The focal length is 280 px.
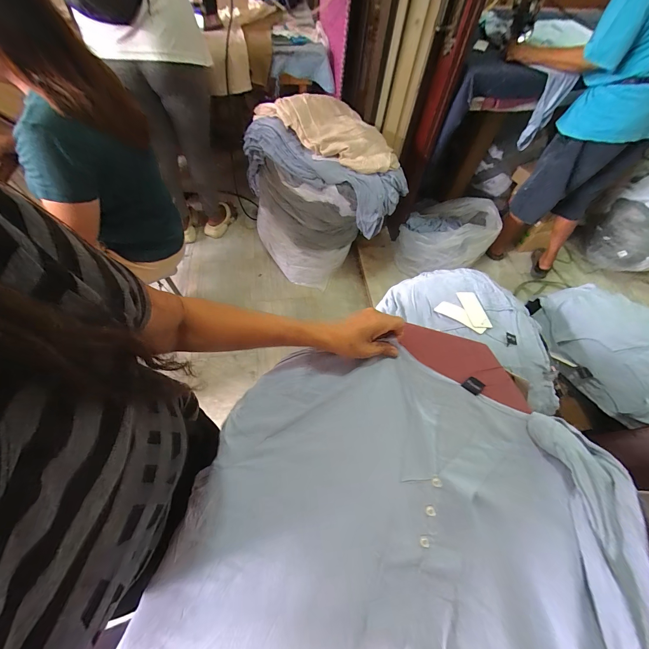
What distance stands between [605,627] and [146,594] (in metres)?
0.462

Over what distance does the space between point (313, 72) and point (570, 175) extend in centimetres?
122.0

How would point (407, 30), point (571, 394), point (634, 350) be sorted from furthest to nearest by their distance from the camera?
point (407, 30) > point (571, 394) > point (634, 350)

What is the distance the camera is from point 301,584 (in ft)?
1.011

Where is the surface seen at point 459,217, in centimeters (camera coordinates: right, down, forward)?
(78.2, -61.8, 165.0)

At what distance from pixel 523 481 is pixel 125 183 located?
3.403 feet

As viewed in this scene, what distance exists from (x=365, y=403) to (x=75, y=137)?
824mm

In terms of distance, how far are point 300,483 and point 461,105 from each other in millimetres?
1421

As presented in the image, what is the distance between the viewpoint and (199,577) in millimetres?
313

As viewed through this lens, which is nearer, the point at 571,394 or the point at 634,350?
the point at 634,350

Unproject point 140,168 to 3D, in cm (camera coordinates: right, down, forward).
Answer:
(-47.4, -40.1, 73.4)

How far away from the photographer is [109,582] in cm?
19.6

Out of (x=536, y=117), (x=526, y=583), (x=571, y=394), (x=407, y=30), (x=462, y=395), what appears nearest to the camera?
(x=526, y=583)

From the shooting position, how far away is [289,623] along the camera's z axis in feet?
0.954

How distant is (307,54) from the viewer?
120.5cm

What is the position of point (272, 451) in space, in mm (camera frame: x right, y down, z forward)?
(-69, 169, 380)

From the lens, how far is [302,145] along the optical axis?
1090mm

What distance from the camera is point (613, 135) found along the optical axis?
41.84 inches

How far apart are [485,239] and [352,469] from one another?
135.7 cm

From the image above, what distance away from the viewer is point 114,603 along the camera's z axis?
0.683 ft

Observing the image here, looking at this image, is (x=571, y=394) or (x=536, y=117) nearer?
(x=571, y=394)

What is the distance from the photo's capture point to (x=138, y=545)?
0.219m

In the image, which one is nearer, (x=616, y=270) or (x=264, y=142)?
(x=264, y=142)
